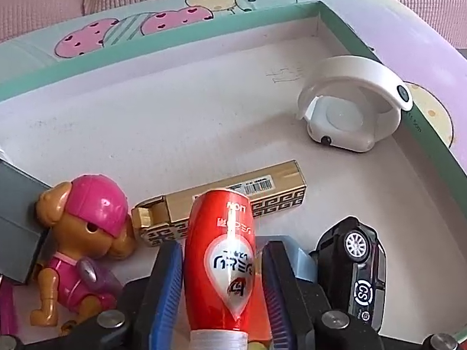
1. How much is the width of the pink cap? (Unit: meters)
0.03
2. Need the closer of the tray and the pink cap to the camera.
pink cap
